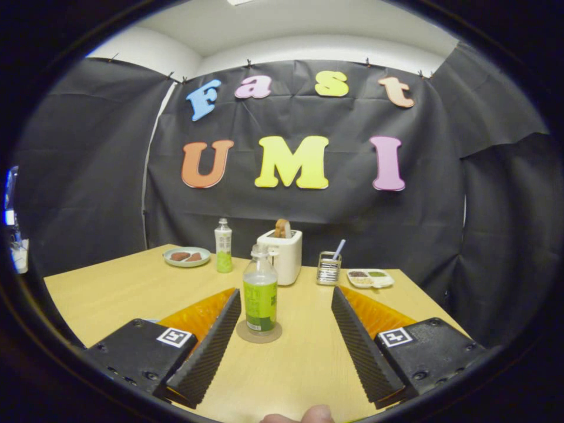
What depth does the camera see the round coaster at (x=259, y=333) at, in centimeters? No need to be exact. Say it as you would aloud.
Thirty centimetres.

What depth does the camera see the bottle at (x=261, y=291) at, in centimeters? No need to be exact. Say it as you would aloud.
Twenty-nine centimetres.

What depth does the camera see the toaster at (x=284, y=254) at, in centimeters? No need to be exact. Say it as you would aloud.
Fifty-five centimetres.

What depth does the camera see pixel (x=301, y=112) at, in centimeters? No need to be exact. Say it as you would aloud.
Eighty-five centimetres.

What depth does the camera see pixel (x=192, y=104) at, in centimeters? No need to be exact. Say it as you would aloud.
Ninety-six centimetres.

